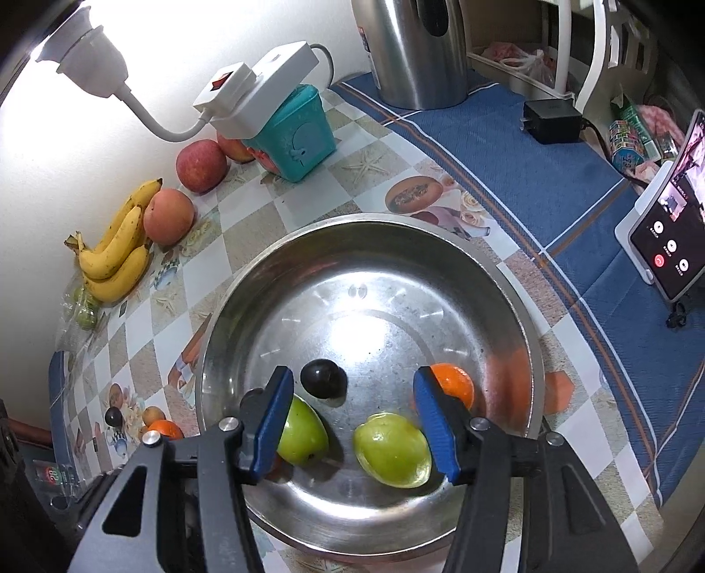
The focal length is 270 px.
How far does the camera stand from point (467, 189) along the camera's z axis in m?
0.205

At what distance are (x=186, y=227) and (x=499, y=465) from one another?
363 millimetres

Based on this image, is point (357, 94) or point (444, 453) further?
point (357, 94)

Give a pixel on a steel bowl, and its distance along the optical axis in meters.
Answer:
[507,309], 0.139 meters

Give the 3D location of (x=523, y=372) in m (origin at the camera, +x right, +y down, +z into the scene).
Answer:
(0.098, 0.039, 0.127)

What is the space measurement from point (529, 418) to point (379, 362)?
10.5cm

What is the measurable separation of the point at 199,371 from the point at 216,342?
2.7cm

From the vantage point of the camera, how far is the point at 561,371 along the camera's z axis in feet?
0.455

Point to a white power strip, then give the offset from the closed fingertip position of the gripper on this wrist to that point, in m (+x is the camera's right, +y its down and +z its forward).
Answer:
(261, 90), offset (-0.072, -0.207, 0.029)

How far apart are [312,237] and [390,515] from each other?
20.3 centimetres

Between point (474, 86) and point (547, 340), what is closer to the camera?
point (547, 340)

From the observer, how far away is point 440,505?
127 millimetres

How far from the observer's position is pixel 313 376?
16.7 cm

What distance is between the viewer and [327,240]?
195mm

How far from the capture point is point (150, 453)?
0.056m

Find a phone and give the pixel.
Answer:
(670, 238)

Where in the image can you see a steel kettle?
(419,49)

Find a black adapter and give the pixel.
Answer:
[553, 119]

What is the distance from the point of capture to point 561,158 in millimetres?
189

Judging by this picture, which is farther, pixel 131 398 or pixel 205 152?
pixel 205 152

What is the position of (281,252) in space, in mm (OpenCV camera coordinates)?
(-52, -38, 196)

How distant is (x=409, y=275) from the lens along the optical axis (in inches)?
7.48
